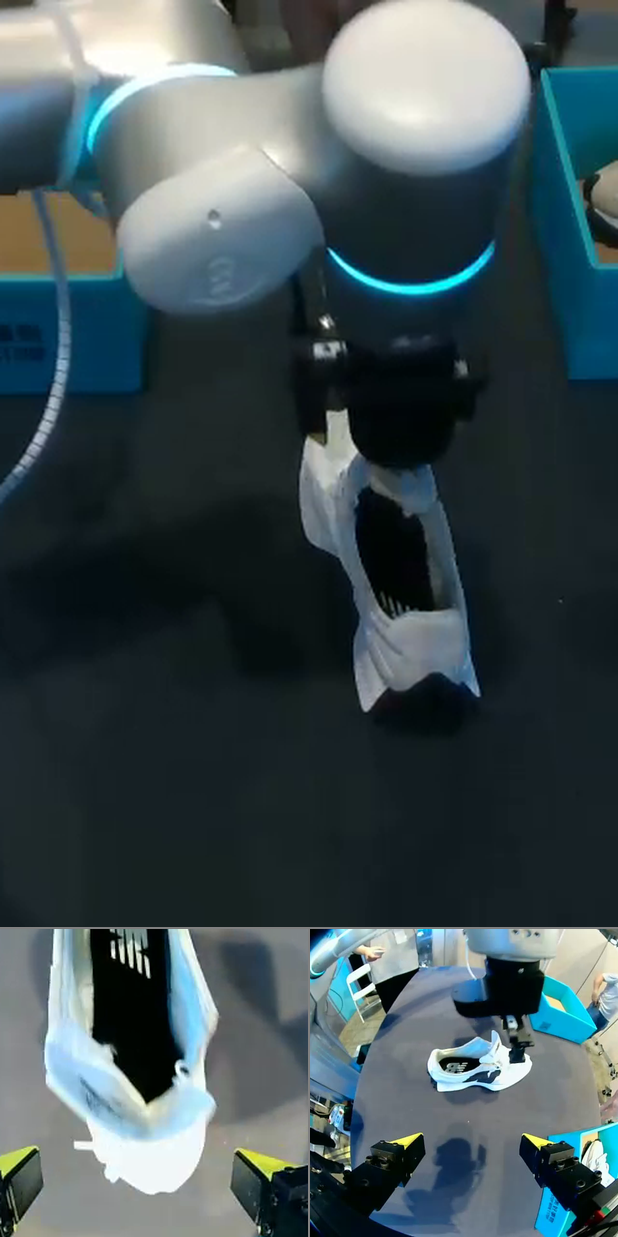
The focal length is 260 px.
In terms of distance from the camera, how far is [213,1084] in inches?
9.78

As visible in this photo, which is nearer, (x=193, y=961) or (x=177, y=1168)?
(x=193, y=961)

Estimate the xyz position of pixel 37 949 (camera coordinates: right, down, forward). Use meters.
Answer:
(-0.104, -0.118, 0.195)

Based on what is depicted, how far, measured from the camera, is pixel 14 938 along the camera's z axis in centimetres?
18.9

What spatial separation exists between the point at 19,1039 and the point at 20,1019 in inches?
0.77

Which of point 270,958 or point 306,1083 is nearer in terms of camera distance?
point 270,958

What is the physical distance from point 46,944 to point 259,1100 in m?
0.256

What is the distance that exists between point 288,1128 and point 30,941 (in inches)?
13.15

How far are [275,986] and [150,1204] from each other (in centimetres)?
28.1

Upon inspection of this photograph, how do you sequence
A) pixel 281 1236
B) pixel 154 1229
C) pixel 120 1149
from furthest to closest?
pixel 154 1229 > pixel 120 1149 > pixel 281 1236

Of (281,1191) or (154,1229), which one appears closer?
(281,1191)

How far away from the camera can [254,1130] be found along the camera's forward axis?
27.0 centimetres

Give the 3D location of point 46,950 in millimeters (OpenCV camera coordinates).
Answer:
(-95, -116, 197)

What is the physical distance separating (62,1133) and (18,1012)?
132 millimetres

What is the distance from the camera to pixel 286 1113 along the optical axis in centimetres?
26.6

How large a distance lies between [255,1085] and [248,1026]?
0.061m

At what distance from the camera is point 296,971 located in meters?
0.212

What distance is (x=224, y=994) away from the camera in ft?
0.716

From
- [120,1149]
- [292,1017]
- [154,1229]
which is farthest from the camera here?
[154,1229]

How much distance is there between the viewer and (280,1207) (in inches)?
2.82

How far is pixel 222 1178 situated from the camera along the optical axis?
0.959 ft

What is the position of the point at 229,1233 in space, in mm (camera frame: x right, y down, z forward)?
(115, 230, 338)

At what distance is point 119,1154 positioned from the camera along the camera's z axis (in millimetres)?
207
